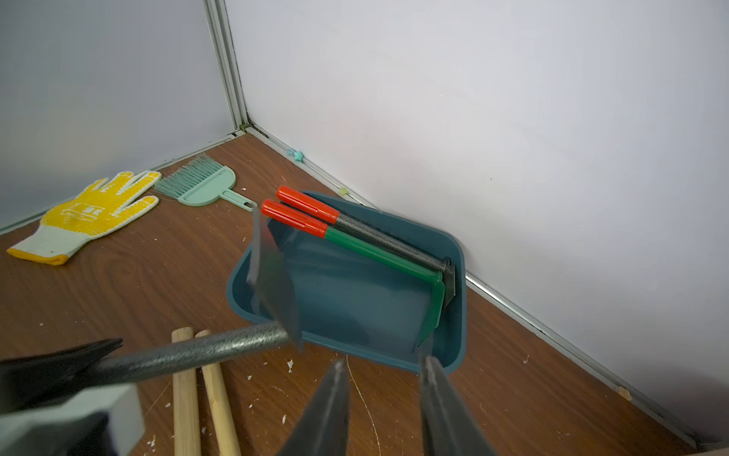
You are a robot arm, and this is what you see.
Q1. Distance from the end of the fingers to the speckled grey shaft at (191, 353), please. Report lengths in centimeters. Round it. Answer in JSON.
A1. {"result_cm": 19}

